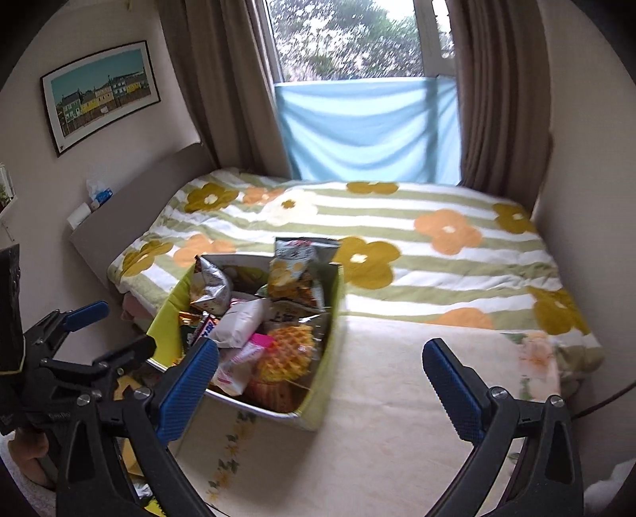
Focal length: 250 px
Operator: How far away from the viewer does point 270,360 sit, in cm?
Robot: 30.4 centimeters, roughly.
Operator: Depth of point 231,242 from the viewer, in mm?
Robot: Point 231,242 sits about 1014 millimeters away.
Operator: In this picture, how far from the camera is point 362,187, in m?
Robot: Looks like 1.165 meters.
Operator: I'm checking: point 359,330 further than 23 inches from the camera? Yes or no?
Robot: no
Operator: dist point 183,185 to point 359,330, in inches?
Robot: I'd say 54.4 inches.
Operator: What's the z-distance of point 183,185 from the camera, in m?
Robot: I'd estimate 1.266 meters.
